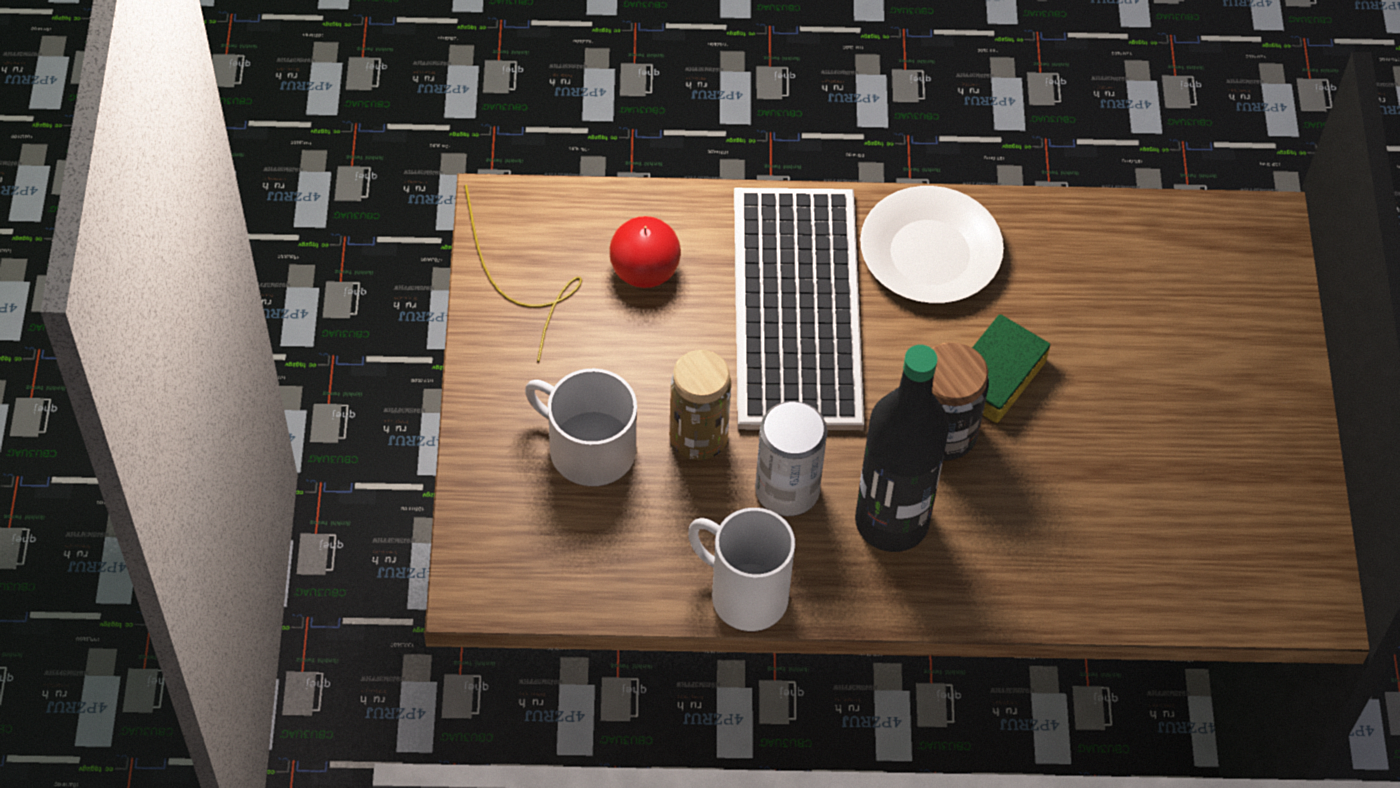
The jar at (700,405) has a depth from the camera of 2.60 m.
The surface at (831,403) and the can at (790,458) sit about 0.17 m from each other.
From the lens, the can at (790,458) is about 2.55 m away.
